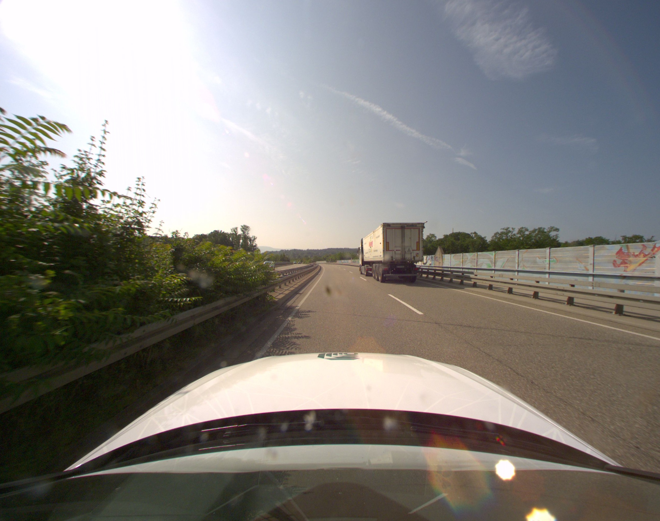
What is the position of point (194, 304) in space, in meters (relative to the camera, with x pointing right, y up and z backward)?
(-2.46, -0.79, -4.33)

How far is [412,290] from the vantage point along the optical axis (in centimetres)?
1204

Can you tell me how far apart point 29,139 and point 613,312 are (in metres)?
10.9

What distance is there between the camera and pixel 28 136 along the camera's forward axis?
169 cm

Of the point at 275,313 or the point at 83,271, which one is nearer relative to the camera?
the point at 83,271

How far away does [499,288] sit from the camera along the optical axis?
12.3m

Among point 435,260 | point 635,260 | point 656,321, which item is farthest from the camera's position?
point 435,260

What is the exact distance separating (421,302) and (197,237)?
713cm

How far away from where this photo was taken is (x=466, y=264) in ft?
63.6

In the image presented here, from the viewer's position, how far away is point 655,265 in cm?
797

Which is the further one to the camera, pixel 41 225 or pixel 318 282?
pixel 318 282

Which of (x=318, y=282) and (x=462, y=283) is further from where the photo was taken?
(x=318, y=282)

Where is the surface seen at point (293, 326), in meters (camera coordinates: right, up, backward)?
(-0.96, -1.57, -5.83)

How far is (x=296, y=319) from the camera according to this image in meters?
6.46

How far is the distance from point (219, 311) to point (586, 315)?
9117 mm

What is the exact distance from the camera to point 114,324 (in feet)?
6.91

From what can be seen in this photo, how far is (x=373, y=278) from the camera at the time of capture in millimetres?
20397

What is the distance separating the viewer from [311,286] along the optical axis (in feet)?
47.8

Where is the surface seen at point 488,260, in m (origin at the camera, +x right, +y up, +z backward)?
(10.37, -0.08, -16.68)

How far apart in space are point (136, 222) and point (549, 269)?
15.6 meters

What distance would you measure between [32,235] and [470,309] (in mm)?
8670

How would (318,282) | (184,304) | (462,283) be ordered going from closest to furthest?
(184,304), (462,283), (318,282)

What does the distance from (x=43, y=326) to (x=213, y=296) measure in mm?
2908
